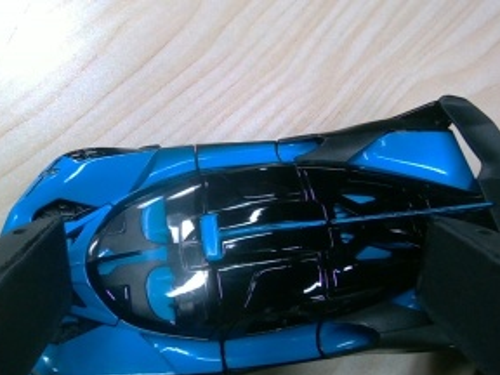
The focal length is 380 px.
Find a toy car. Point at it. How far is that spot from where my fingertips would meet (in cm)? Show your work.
Where the fingertips would meet: pixel (237, 233), depth ≈ 11.4 cm
Toy car: pixel (243, 243), depth ≈ 9.4 cm
Forward = object depth - fingertip depth = 9.4 - 11.4 = -2.0 cm
Right of the fingertips ≈ 0.0 cm
Down from the fingertips ≈ 0.1 cm
Total distance = √(forward² + right² + down²) = √((-2.0)² + 0.0² + 0.1²) = 2.0 cm
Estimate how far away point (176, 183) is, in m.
0.105
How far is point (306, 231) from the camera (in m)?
0.095
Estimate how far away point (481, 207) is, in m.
0.103
